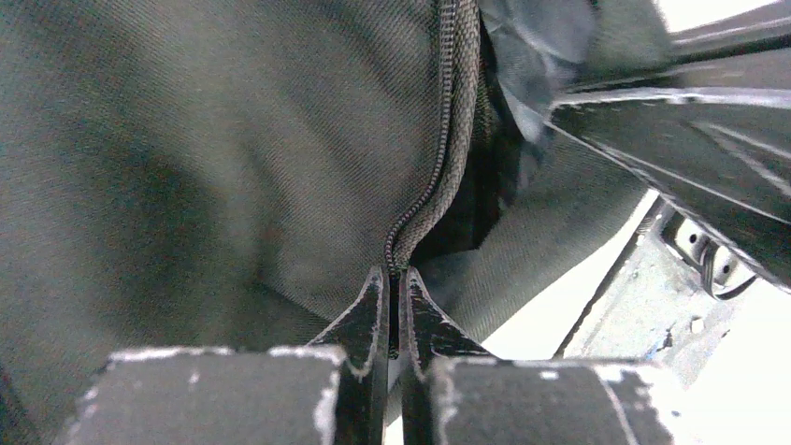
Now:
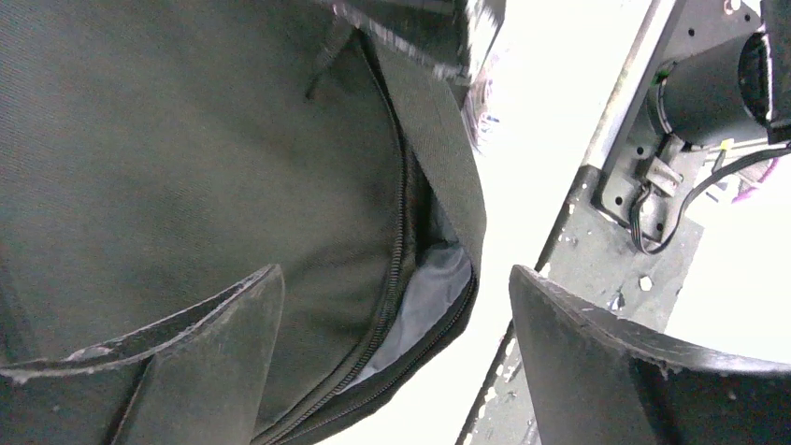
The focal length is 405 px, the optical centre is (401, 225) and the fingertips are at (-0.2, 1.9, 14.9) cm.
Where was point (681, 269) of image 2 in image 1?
[732, 313]
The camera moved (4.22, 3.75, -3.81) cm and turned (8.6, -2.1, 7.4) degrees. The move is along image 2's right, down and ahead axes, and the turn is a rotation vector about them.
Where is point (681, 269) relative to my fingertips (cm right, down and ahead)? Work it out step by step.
Match in image 1: (732, 313)
Lens distortion: small
With the camera's turn undone = (732, 313) rotated by (-8.6, 2.1, -7.4) degrees = (784, 335)
Disparity in x = 784 - 681 = 103 px
Pixels from centre = 784 - 401 = 383 px
Depth = (focal length * move right - pixels from centre * move ahead) / disparity = (405 * 4.22 - 383 * (-3.81)) / 103 = (1709.1 - (-1459.23)) / 103 = 3168.33 / 103 = 30.8 cm
Right of the camera ~ 21.5 cm
Down from the camera ~ 3.4 cm
Offset = (right, down, depth) - fingertips = (21.5, 3.4, 30.8) - (-0.2, 1.9, 14.9) = (21.7, 1.5, 15.9) cm
Between the fingers? no
